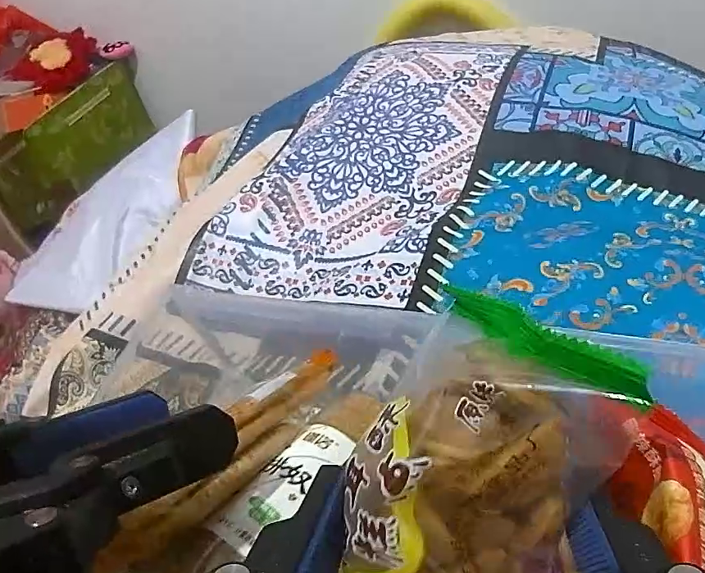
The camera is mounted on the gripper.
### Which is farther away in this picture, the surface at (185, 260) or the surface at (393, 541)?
The surface at (185, 260)

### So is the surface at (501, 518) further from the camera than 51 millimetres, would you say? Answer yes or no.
Yes

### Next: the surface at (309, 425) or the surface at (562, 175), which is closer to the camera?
The surface at (309, 425)

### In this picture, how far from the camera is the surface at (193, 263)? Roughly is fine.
Approx. 337 millimetres

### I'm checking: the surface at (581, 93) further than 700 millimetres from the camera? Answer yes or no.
No

